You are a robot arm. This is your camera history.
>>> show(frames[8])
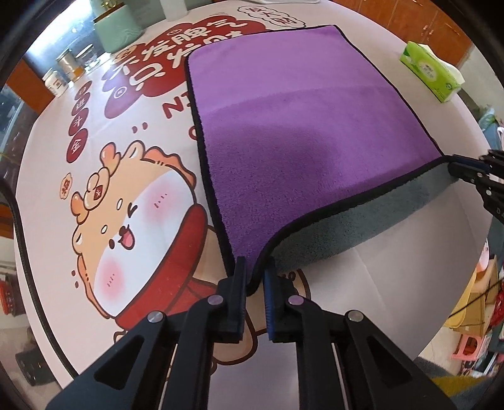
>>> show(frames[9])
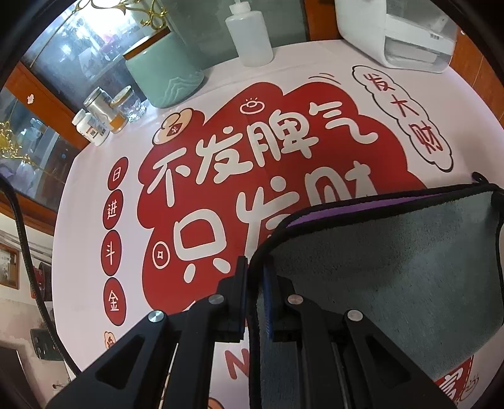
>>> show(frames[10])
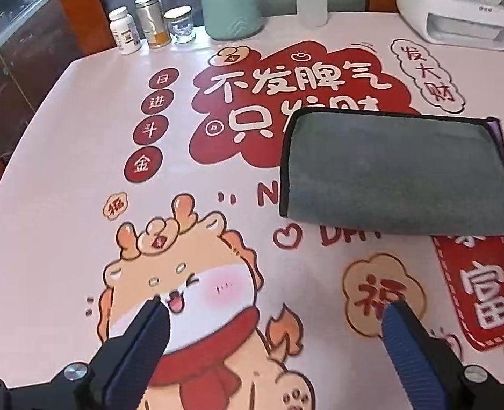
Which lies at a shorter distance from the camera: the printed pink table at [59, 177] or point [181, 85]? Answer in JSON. {"result": "printed pink table at [59, 177]"}
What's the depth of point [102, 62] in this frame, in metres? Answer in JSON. {"result_m": 0.640}
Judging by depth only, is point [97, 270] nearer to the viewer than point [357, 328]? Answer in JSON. {"result": false}
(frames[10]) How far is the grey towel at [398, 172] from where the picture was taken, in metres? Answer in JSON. {"result_m": 0.350}
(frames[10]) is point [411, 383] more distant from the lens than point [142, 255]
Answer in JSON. {"result": false}
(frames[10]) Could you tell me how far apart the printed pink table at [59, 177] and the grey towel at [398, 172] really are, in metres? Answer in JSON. {"result_m": 0.468}
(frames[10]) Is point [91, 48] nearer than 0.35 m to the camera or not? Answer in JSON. {"result": false}
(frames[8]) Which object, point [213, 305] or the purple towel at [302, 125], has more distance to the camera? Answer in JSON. {"result": "purple towel at [302, 125]"}
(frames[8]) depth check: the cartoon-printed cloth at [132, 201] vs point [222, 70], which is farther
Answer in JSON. {"result": "point [222, 70]"}
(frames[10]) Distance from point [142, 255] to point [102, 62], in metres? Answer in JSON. {"result_m": 0.523}
